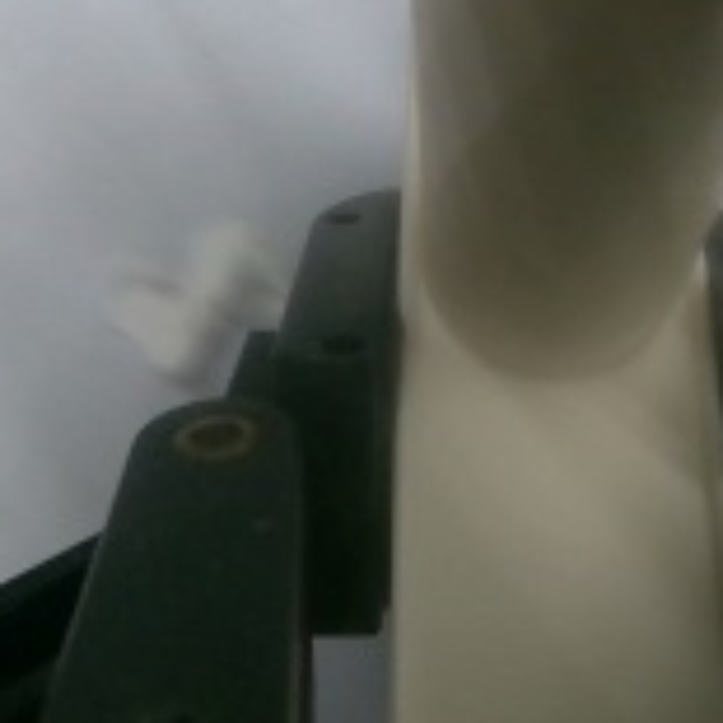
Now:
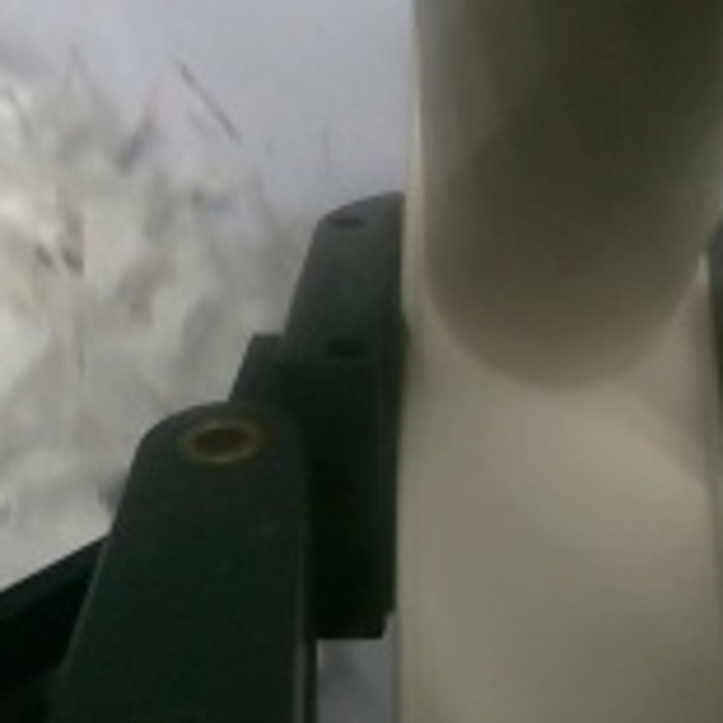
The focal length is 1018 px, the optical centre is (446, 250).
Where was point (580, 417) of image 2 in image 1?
moved
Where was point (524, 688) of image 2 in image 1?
moved
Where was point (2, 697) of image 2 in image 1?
on the gripper
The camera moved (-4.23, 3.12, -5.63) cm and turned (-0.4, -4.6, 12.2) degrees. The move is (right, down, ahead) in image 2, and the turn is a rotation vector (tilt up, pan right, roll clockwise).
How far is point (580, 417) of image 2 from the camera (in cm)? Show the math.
Same point in image 1: it moved, so can't triangulate
Estimated depth ≈ 8.6 cm
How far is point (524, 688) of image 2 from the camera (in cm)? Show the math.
Same point in image 1: it moved, so can't triangulate
Estimated depth ≈ 7.2 cm
